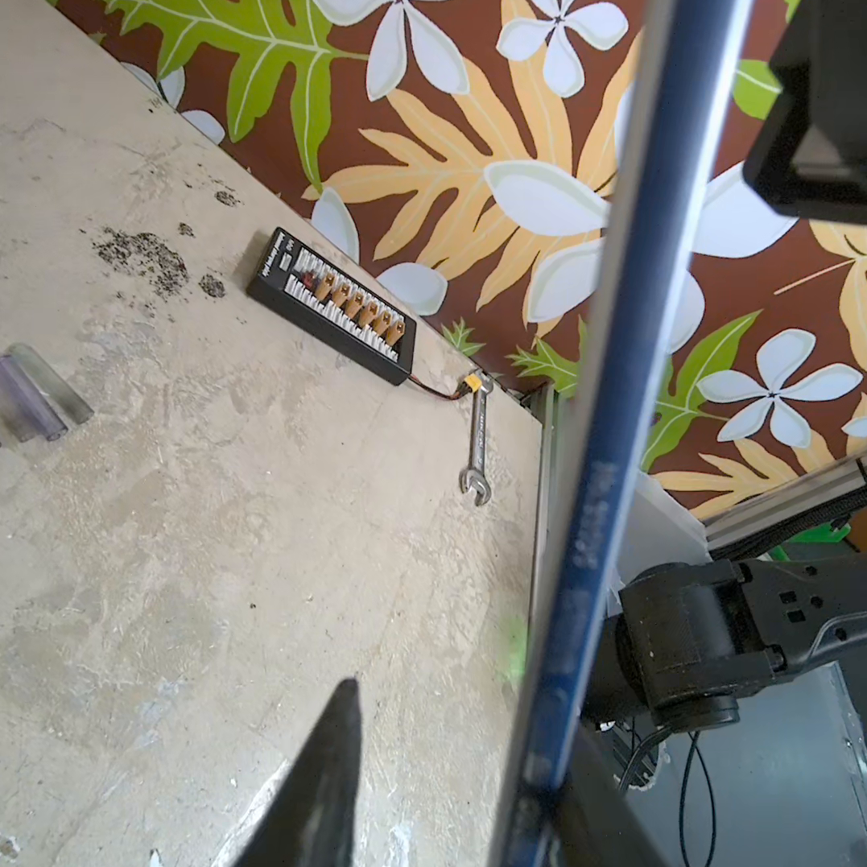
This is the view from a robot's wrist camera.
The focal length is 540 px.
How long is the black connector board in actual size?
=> 138 mm.
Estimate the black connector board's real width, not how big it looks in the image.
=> 58 mm.
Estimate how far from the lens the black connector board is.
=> 424 mm.
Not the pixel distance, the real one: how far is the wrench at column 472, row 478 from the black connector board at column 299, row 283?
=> 207 mm.
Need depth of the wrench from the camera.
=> 468 mm.
